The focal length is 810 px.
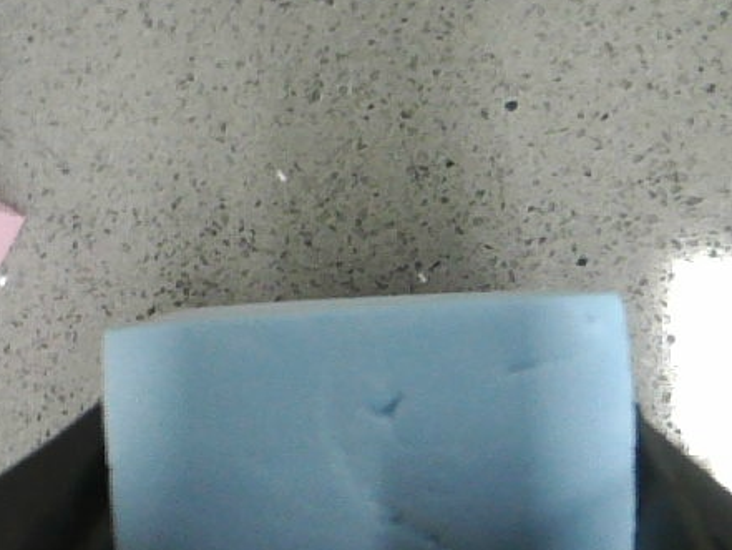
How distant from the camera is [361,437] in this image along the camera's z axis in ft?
0.29

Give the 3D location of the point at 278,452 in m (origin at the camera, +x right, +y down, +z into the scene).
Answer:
(-0.009, 0.019, 0.087)

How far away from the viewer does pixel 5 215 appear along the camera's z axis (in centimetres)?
24.4

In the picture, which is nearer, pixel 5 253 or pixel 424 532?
pixel 424 532

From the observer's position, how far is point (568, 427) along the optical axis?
89 millimetres

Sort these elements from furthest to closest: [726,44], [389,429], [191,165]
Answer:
[191,165], [726,44], [389,429]

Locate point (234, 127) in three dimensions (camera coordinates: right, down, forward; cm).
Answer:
(-3.9, -4.4, 24.1)

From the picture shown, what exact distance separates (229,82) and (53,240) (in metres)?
0.07

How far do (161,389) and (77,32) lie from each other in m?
0.20

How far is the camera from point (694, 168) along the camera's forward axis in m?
0.21

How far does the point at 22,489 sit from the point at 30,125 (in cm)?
19.9

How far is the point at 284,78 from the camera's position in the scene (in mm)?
239

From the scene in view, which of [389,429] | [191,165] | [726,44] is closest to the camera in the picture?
[389,429]

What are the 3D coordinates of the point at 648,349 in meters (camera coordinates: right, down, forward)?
(0.073, 0.019, 0.209)

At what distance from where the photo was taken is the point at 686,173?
21.1 centimetres

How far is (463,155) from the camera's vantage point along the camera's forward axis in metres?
0.23

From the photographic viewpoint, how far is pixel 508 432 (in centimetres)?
8.8

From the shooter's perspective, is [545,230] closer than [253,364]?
No

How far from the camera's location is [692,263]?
0.21m

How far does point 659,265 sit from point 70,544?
6.62 inches

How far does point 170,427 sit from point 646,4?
7.26 inches

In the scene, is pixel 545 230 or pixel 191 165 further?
pixel 191 165

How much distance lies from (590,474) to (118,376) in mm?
52
